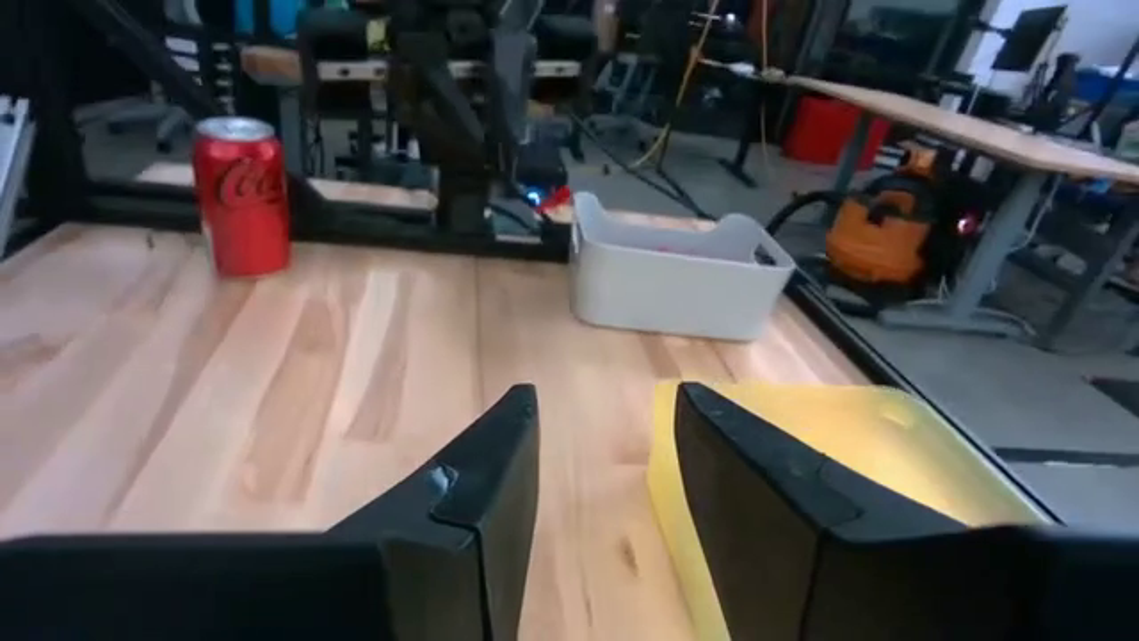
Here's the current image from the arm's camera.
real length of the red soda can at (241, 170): 12.6 cm
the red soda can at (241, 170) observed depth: 43.9 cm
